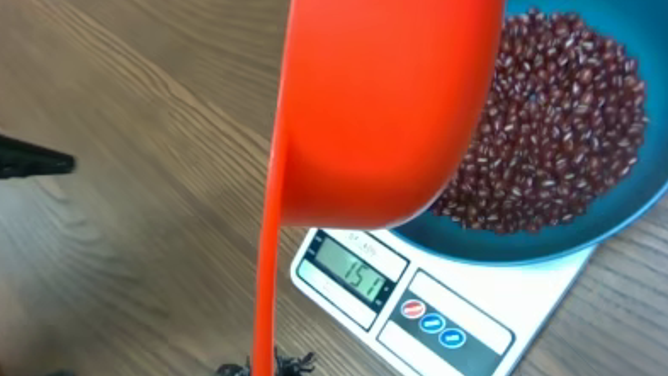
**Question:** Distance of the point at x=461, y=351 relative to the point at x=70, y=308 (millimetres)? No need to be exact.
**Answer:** Roughly 366 mm in a straight line.

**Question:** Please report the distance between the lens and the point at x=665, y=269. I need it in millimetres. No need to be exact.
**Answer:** The point at x=665, y=269 sits about 315 mm away.

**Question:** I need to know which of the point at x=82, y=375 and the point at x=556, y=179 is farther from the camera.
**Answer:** The point at x=82, y=375 sits farther back.

